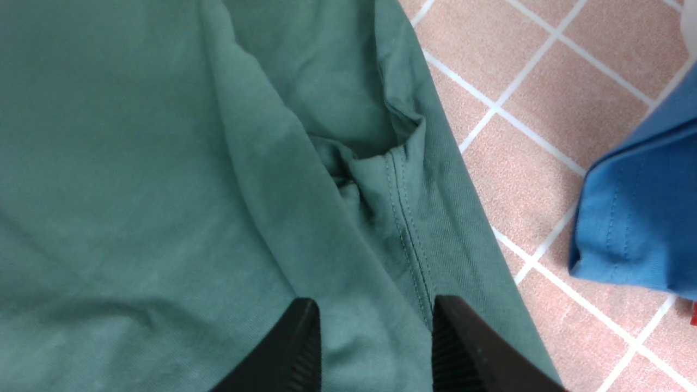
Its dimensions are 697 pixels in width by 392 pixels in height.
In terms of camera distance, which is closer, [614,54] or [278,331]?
[278,331]

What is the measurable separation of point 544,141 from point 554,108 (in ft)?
0.05

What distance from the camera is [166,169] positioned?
0.646ft

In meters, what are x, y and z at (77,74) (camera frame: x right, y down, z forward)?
(-0.115, -0.054, 0.203)

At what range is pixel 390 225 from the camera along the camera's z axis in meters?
0.18

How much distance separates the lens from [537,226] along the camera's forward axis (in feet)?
0.61

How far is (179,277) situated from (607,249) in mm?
159

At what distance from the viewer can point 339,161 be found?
0.19 meters

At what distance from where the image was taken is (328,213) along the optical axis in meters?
0.18

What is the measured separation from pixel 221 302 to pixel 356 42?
114 millimetres

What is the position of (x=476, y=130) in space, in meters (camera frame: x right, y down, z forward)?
(0.046, -0.029, 0.193)

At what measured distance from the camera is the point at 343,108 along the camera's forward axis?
7.68 inches

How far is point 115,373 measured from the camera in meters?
0.19

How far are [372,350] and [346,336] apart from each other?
1.1 cm

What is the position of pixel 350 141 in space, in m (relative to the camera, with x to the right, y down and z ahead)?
(-0.003, -0.025, 0.193)

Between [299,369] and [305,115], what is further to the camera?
[305,115]

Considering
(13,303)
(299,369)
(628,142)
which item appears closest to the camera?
(299,369)

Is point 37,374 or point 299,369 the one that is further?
point 37,374

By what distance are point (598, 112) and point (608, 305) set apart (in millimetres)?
73

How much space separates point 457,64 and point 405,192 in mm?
58

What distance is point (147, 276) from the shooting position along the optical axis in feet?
0.63

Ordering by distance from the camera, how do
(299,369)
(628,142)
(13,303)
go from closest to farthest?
(299,369) → (628,142) → (13,303)

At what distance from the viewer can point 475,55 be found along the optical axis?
0.20 metres
